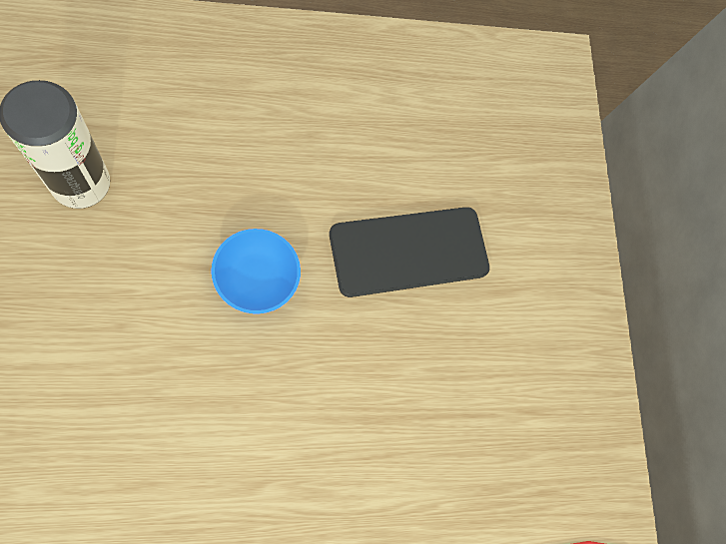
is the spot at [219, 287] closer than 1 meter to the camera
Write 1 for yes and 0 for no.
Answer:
1
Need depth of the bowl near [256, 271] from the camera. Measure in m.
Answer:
Somewhere near 0.593 meters.
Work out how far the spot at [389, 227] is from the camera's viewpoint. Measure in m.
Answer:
Depth: 0.624 meters.
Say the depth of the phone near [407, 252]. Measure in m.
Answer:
0.621 meters from the camera.
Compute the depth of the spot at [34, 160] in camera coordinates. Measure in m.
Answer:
About 0.484 meters.
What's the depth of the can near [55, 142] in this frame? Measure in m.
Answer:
The depth is 0.463 meters.
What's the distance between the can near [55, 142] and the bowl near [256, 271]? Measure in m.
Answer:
Close to 0.202 meters.
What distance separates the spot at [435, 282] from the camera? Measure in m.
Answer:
I'd say 0.619 meters.
